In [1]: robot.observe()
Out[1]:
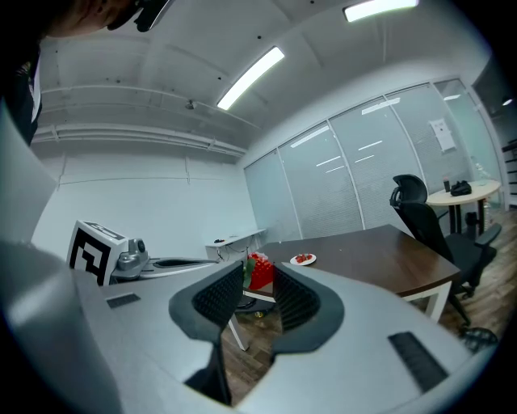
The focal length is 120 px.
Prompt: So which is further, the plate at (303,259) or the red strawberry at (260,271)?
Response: The plate is more distant.

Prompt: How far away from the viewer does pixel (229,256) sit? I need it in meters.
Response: About 2.28m from the camera.

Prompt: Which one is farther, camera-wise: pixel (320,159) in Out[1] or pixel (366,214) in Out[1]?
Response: The farther one is pixel (320,159) in Out[1].

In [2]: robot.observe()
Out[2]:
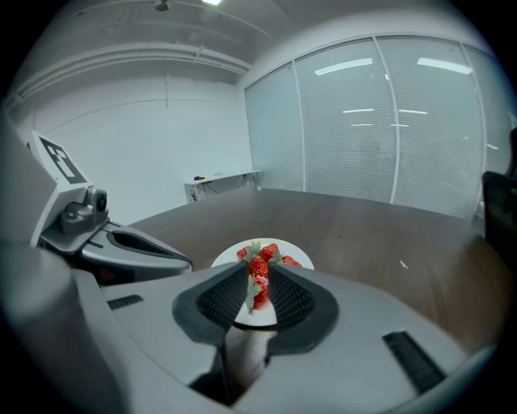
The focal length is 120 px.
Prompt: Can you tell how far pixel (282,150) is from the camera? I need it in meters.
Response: Approximately 1.73m.

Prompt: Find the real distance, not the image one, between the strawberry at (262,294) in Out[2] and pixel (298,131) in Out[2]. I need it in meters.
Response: That's roughly 1.79m.

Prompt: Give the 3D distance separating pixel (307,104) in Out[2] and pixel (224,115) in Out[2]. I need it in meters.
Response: Around 1.46m, point to point.

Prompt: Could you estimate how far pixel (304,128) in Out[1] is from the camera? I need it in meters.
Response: About 1.97m from the camera.

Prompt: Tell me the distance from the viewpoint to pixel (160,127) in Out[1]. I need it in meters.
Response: Around 1.59m.

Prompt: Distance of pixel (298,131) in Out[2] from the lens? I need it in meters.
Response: Roughly 1.45m.

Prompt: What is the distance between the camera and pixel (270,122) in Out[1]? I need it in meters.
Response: Around 2.45m.

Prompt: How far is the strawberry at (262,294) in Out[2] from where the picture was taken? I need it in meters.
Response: Close to 0.12m.

